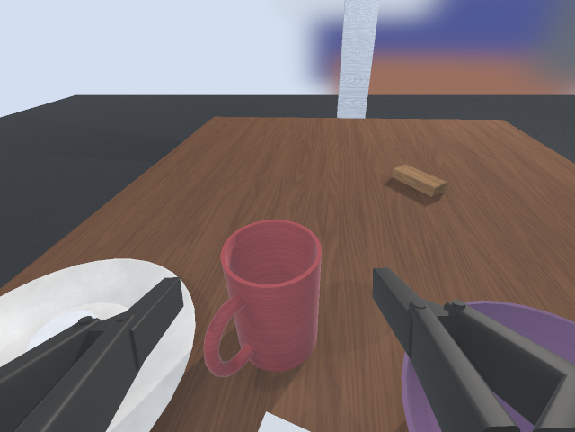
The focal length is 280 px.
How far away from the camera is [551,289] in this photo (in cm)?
29.7

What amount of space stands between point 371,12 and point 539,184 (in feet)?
4.885

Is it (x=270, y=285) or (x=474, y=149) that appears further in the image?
(x=474, y=149)

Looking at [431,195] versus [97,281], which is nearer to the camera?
[97,281]

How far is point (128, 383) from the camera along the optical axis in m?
0.105

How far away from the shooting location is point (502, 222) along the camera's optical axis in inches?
15.45

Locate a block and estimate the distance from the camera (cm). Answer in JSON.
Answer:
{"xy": [419, 180], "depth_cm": 46.2}

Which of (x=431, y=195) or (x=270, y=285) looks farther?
(x=431, y=195)

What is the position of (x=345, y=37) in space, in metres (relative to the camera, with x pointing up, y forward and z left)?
(1.018, 1.611, -0.331)

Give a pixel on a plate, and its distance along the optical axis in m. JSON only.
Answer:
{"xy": [106, 300], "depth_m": 0.296}

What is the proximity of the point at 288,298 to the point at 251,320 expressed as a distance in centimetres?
3.7

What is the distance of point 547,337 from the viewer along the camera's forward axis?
0.223 m

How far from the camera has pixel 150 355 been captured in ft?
0.794

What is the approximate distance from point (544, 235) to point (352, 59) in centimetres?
161.0

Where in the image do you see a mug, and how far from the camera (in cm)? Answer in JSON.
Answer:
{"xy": [268, 309], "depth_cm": 18.8}

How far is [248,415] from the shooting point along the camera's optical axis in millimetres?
210

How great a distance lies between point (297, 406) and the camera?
21.4 centimetres

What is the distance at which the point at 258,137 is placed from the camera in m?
0.709

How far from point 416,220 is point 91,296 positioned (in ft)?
1.352

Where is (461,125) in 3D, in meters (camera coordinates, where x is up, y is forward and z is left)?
(0.236, 0.736, -0.454)
